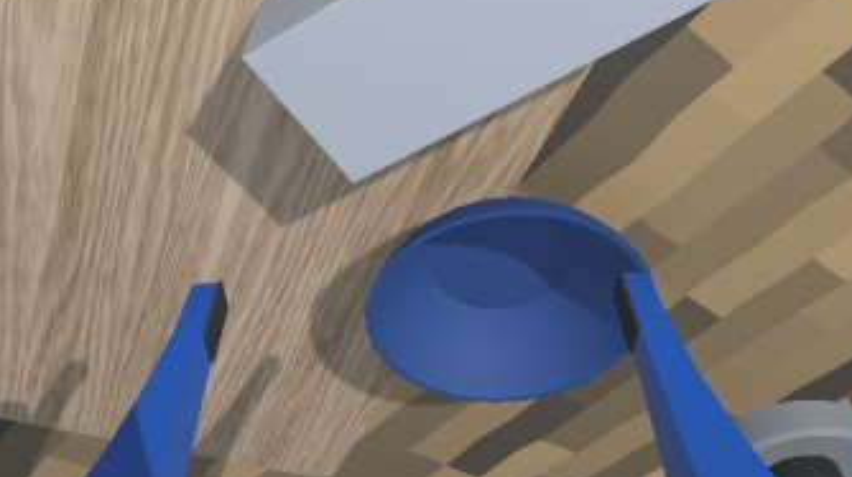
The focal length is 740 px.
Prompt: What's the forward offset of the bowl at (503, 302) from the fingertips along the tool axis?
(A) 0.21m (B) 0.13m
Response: (B) 0.13m

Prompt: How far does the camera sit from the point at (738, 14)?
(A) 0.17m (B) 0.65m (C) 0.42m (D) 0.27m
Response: (D) 0.27m

